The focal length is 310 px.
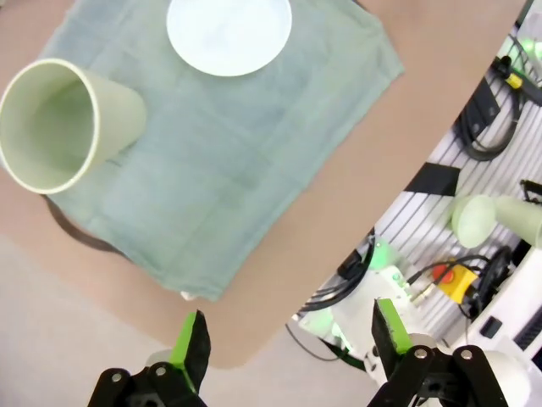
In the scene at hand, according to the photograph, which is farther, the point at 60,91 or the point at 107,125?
the point at 60,91

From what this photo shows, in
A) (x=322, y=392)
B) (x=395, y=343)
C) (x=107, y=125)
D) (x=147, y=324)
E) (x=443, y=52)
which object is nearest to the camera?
(x=395, y=343)

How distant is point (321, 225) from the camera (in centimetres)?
37.9

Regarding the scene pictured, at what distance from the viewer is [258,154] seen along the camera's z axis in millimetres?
329

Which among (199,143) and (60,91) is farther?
(199,143)

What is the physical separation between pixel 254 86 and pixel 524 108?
0.670 metres

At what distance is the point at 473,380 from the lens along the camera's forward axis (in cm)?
7.0

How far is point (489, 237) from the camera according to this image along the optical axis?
1.999ft

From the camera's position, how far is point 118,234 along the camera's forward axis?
333 mm

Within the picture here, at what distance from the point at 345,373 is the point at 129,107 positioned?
5.136ft

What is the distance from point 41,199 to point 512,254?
990mm

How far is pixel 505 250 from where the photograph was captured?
1.944ft

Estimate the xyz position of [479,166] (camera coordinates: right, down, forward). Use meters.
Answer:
(0.448, -0.088, 0.554)

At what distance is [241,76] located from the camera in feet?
0.997

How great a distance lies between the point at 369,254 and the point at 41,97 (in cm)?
52.7

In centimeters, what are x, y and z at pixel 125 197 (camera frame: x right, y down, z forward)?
(-16.6, -1.1, 32.6)

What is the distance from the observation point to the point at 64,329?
110.0 cm

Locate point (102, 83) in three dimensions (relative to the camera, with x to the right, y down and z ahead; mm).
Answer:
(-113, -83, 174)

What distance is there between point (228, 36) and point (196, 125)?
0.339 feet

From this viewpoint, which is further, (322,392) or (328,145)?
(322,392)

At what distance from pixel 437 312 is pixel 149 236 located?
2.156ft

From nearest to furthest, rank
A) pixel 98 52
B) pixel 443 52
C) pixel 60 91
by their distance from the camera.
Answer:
pixel 60 91 < pixel 98 52 < pixel 443 52

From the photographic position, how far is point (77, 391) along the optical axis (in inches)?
48.48
